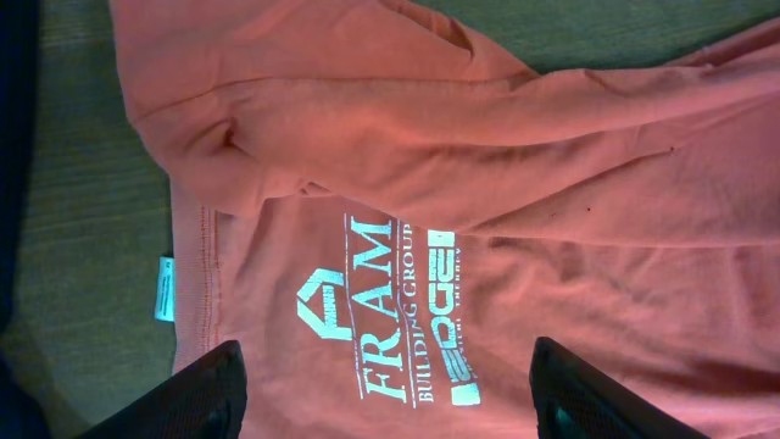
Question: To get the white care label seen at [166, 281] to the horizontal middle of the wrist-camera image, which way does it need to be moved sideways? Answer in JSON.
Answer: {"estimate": "right"}

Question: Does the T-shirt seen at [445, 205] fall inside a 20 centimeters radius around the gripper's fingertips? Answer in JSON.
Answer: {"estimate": true}

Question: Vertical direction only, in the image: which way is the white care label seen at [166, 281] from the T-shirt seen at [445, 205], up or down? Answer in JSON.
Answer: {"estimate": "down"}

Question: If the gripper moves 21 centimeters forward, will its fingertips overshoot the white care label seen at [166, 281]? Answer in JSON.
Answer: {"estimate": true}

